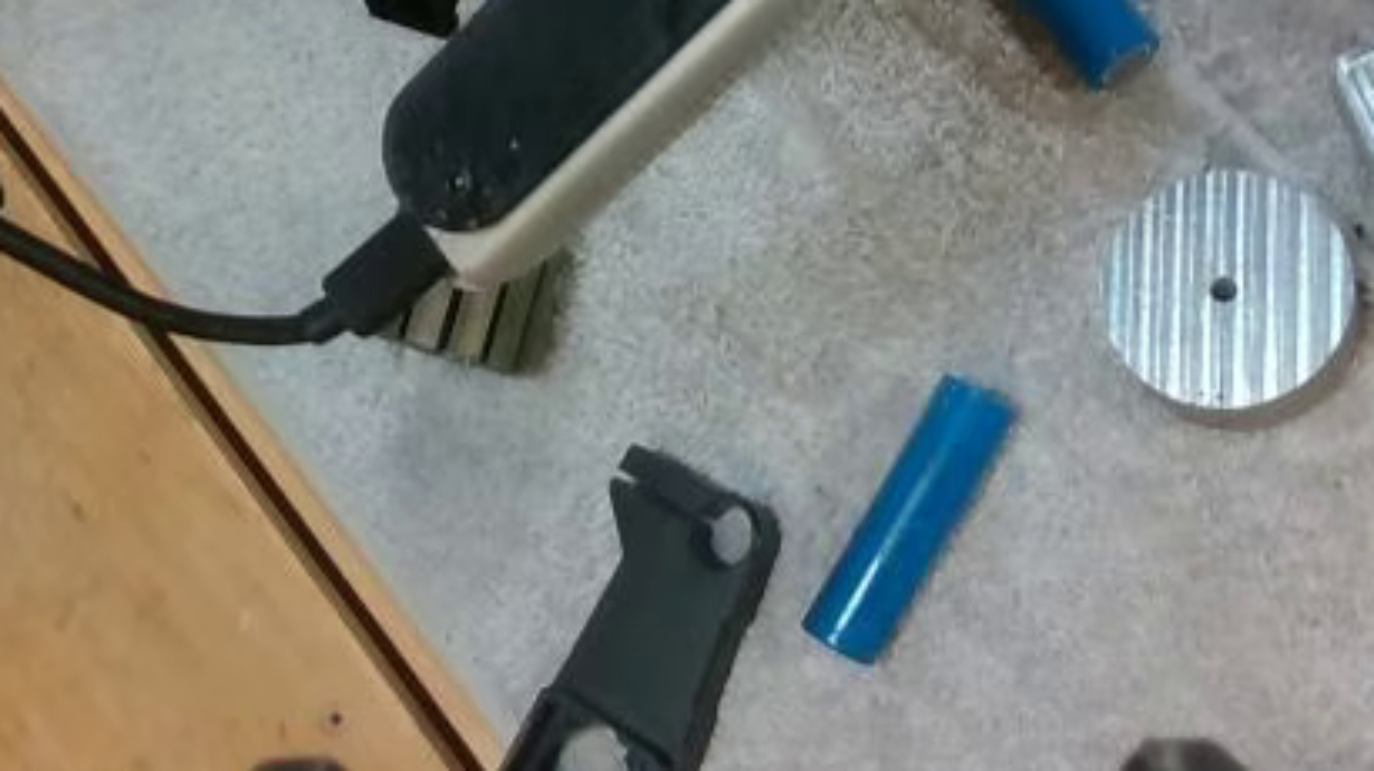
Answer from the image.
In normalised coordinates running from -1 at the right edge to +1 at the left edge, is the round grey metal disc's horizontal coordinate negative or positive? Negative.
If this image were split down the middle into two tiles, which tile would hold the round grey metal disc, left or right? Right.
